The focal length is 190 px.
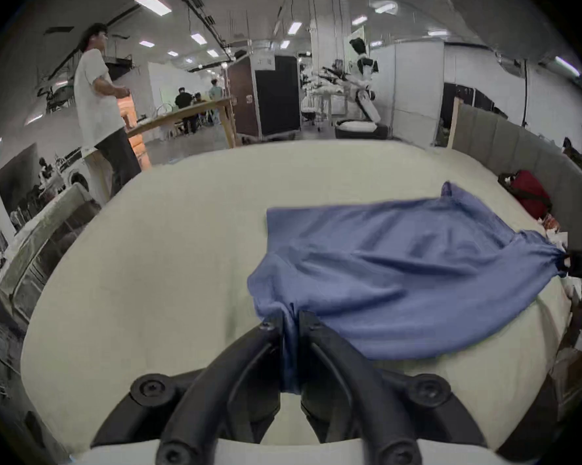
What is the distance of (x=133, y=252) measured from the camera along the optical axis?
326 mm

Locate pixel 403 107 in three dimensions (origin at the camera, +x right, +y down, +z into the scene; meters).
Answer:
(1.832, -2.044, 2.224)

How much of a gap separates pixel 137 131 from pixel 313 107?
3988 millimetres

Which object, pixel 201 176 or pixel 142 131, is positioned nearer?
pixel 201 176

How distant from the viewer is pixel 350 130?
2.041m

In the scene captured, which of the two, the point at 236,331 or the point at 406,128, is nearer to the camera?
the point at 236,331

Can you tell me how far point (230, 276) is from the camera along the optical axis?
27.4cm

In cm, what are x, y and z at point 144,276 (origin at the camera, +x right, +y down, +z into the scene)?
(-27.5, 8.3, 27.5)

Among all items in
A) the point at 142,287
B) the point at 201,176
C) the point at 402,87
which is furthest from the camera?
the point at 402,87

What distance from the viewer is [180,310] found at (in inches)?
8.98

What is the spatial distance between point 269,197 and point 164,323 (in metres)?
0.352

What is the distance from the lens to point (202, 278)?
27.2 cm

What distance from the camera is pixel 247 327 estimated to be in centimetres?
21.1

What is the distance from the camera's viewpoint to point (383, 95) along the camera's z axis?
8.326 ft

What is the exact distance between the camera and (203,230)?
0.367m

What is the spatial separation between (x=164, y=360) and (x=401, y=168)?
2.674ft

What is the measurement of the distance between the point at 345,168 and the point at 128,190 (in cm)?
94.8

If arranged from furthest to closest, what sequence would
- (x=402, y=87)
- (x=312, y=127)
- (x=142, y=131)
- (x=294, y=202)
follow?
(x=312, y=127)
(x=402, y=87)
(x=142, y=131)
(x=294, y=202)

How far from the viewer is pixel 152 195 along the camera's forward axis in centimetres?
55.0

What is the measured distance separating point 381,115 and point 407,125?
69.2 centimetres

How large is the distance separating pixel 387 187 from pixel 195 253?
0.502 m

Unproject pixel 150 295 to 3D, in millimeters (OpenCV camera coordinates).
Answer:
(-237, 106, 245)

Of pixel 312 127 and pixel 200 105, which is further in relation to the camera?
pixel 312 127
